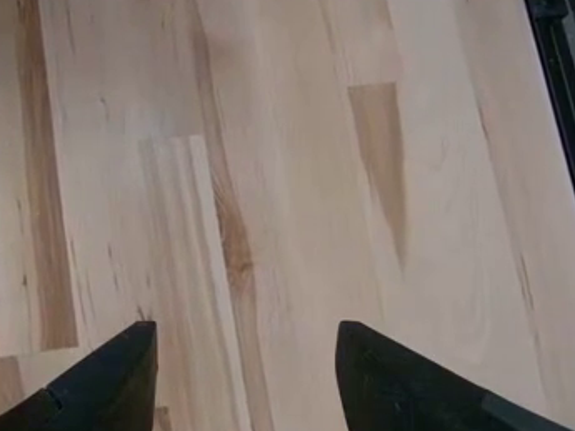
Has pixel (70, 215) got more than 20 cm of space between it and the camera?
Yes.
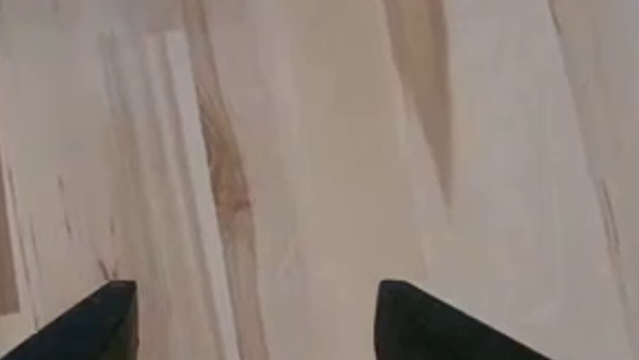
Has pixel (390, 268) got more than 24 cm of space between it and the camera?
Yes.
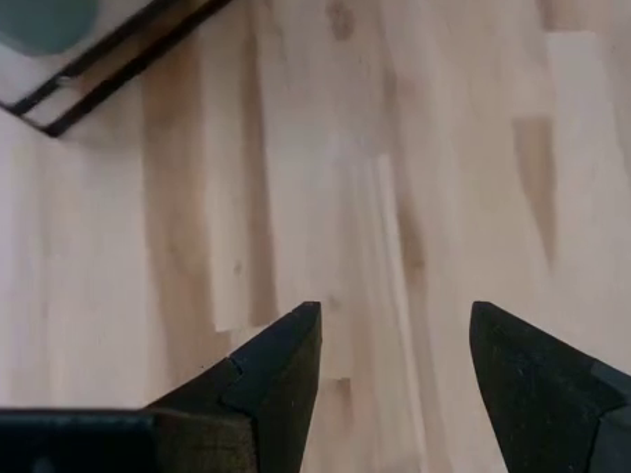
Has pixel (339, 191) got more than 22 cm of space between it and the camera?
Yes.
